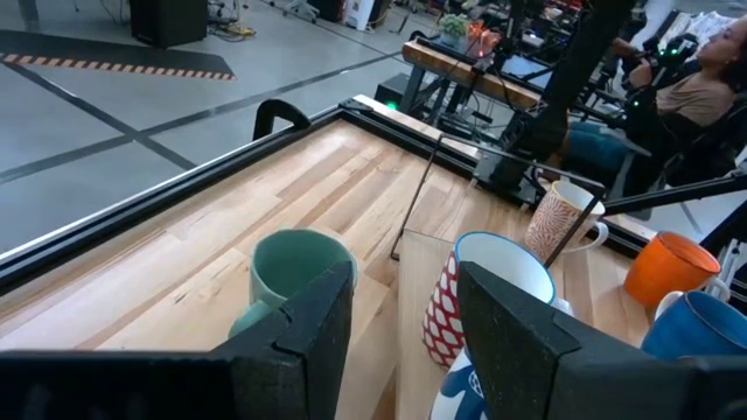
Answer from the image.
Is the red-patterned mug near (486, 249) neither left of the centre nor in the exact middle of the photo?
Yes
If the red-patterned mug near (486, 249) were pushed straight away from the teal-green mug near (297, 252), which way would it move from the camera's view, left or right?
Right
